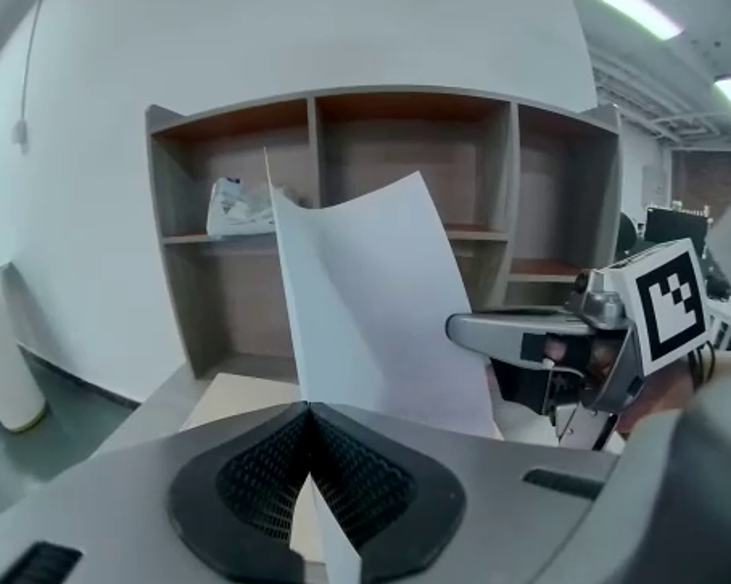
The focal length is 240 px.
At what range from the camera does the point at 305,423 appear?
9.6 centimetres

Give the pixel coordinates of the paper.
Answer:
(374, 301)

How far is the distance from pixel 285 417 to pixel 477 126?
56.0 centimetres

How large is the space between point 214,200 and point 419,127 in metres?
0.397

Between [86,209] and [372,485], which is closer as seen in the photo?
[372,485]

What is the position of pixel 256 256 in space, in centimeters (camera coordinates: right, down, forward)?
(-23.8, -7.9, 49.6)

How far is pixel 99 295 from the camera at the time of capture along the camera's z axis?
520 mm

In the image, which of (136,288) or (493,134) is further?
(136,288)

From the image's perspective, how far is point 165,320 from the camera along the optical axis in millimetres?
553

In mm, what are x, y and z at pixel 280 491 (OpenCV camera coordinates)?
(-29, 80, 77)

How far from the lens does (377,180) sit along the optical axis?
0.457 metres

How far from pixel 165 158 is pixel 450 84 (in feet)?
1.878

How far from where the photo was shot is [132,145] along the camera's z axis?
37.5 cm

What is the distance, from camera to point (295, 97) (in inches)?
11.21

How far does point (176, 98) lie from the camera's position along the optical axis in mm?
351

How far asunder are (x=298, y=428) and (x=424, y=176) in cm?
48.4

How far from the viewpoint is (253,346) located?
581 mm

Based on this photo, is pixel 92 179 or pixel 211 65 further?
pixel 92 179
